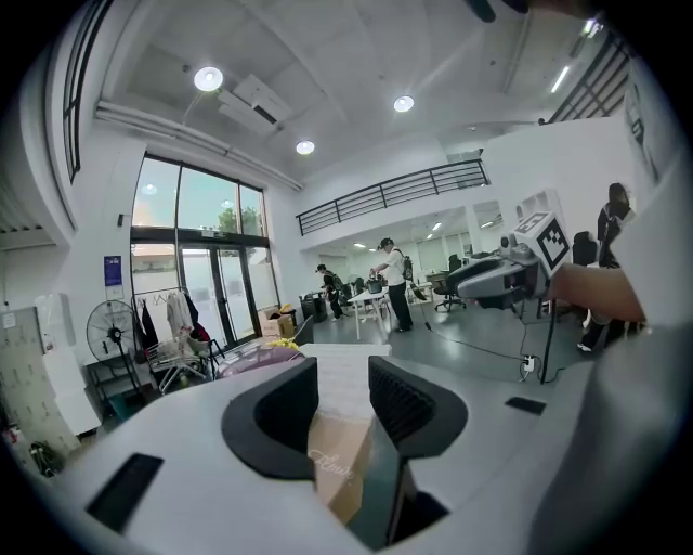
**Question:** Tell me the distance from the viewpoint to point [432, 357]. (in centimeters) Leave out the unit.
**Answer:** 180.0

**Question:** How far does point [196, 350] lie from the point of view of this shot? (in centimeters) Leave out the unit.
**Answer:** 182.9

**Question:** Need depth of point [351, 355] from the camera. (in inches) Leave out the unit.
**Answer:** 34.7

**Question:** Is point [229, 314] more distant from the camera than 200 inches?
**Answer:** no

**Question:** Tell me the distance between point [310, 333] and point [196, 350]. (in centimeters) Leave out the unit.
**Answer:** 187.3

